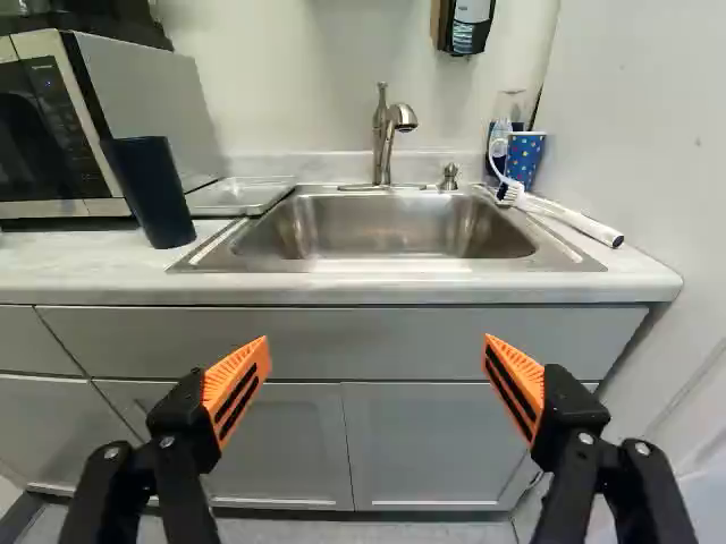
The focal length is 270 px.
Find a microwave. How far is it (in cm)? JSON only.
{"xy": [79, 91], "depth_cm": 40.6}
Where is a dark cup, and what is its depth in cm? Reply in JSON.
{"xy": [150, 181], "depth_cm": 41.1}
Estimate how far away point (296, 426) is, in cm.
50.9
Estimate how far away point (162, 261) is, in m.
0.429
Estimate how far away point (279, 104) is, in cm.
78.0
